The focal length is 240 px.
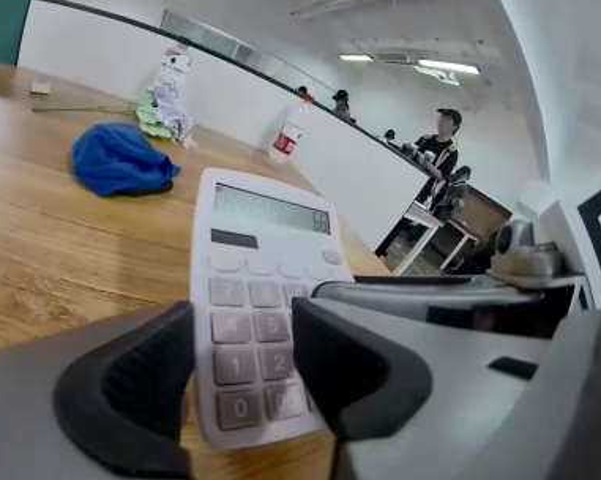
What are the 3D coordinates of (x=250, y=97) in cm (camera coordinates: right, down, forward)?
(-13.4, -42.1, 61.0)

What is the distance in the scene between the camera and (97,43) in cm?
32.2

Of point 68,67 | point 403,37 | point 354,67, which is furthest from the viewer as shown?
point 354,67

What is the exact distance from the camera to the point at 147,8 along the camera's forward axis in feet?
8.78

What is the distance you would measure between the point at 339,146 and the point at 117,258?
837mm

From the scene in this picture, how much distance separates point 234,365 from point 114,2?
6264 mm

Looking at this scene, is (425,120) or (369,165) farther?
(425,120)

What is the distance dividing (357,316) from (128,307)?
6.02 inches

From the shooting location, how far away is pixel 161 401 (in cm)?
6.7

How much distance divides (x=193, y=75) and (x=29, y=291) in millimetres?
647

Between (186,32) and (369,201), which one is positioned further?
(186,32)

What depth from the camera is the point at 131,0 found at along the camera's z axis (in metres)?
2.41

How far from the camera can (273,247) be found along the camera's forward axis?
0.468ft

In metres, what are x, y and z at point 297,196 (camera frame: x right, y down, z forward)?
(-0.002, -0.031, 0.172)

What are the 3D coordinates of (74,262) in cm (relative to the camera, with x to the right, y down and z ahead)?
(-16.7, 2.7, 13.2)

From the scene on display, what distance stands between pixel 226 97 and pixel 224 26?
17.081 ft

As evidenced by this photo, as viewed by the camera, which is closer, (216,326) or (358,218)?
(216,326)

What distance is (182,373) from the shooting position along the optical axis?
0.266 feet

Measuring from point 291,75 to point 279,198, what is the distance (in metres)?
6.16

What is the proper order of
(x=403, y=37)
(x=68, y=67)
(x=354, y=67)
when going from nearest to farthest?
1. (x=68, y=67)
2. (x=403, y=37)
3. (x=354, y=67)

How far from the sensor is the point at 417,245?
80.94 inches

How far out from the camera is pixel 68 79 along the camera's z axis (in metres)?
0.34

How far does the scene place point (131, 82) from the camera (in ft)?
1.42
